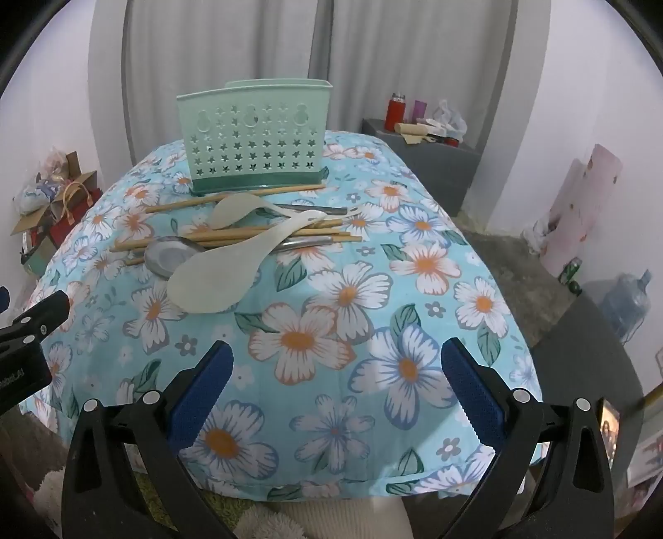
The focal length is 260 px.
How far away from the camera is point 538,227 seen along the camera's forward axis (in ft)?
3.61

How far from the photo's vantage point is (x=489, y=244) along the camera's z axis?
1.13 m

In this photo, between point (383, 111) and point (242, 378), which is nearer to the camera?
point (242, 378)

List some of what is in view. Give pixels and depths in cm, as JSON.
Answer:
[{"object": "round metal spoon", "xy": [170, 255], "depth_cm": 19.4}, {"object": "mint-green perforated plastic holder", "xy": [255, 145], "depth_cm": 25.5}]

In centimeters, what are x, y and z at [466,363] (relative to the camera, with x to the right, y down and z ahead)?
(5.0, 3.4, 8.5)

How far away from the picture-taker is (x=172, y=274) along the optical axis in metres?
0.19

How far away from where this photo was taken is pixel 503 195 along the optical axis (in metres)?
0.98

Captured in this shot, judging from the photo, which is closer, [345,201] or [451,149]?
[345,201]

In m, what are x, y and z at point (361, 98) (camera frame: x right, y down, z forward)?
(0.116, -0.835, 0.996)

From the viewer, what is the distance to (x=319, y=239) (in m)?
0.24

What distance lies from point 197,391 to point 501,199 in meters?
1.31

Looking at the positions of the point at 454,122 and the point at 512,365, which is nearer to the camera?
the point at 512,365

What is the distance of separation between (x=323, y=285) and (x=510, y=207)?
1.25 metres

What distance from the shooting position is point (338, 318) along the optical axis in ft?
0.61

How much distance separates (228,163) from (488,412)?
0.32 meters

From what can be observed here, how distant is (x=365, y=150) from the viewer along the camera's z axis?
40.9 cm

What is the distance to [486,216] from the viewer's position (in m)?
1.10

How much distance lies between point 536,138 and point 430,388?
3.973 ft
